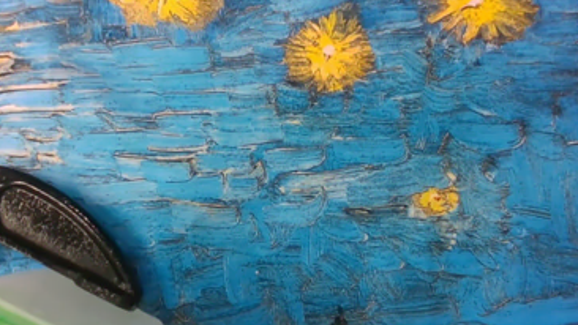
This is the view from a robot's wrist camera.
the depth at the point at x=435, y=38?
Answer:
433 mm
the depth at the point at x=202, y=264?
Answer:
420 mm
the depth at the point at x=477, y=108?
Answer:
432 mm
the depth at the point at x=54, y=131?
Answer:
419 mm
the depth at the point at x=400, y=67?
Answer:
431 mm
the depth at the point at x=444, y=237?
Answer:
427 mm
